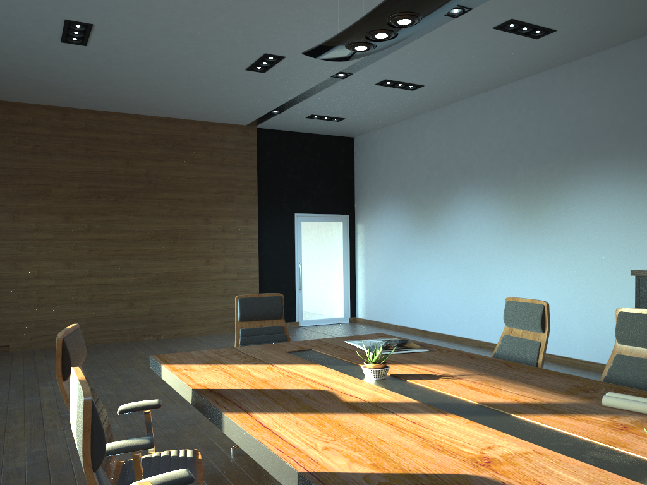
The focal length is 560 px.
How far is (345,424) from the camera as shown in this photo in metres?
2.11

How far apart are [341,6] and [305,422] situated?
169 inches

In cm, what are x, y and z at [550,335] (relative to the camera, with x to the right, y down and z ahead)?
(290, 86, 717)

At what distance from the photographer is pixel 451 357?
3.41 metres

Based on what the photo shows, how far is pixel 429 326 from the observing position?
9.30 metres

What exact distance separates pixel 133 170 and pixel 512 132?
5878 millimetres

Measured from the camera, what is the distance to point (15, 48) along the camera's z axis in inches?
242

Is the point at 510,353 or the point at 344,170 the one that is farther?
the point at 344,170

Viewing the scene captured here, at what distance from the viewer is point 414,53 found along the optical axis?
647cm

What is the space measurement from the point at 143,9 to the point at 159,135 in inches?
167

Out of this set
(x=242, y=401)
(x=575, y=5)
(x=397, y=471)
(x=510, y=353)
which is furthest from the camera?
(x=575, y=5)

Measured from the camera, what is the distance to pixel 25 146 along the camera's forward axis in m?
8.38

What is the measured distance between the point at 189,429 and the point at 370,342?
184 cm

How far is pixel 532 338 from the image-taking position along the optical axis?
362cm

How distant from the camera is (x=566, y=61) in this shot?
6790 millimetres

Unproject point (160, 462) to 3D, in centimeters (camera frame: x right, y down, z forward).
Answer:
(-80, 96, 276)

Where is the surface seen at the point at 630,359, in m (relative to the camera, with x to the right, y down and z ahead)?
(1.67, 0.49, 3.03)

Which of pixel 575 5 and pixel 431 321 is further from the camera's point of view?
pixel 431 321

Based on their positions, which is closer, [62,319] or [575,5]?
[575,5]

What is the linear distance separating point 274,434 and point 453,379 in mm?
1174

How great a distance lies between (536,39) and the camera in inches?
238

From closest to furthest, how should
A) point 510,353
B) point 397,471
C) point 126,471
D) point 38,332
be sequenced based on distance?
point 397,471 < point 126,471 < point 510,353 < point 38,332

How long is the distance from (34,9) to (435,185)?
6044 mm
